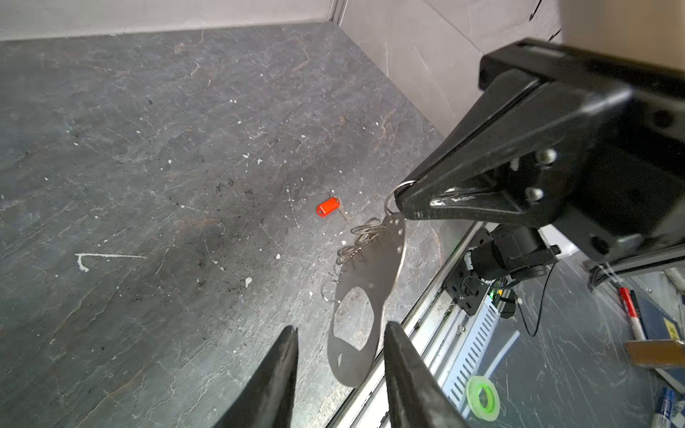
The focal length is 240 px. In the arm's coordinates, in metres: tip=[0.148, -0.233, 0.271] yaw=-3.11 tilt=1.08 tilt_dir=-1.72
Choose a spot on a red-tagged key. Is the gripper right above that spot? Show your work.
Red-tagged key: pixel (328, 206)
Where the gripper would land: (272, 364)
Offset right in the image ≈ 0.065 m
Offset up in the image ≈ 0.225 m
Image right, in the arm's axes = (cos(yaw), sin(yaw)) = (cos(-3.11), sin(-3.11)) = (-1.000, -0.032)
Image up, in the arm's axes = (-sin(yaw), cos(yaw)) = (0.032, -1.000)
Move = offset right × image right + offset up × image up = 0.065 × (-1.000, -0.032) + 0.225 × (0.032, -1.000) = (-0.058, -0.227) m
Goal = tip + move = (0.148, -0.233) + (-0.058, -0.227) = (0.090, -0.460) m
Distance to move = √((-0.058)² + (-0.227)²) = 0.234 m
Lined up (within 0.02 m)? 0.234 ≥ 0.02, so no
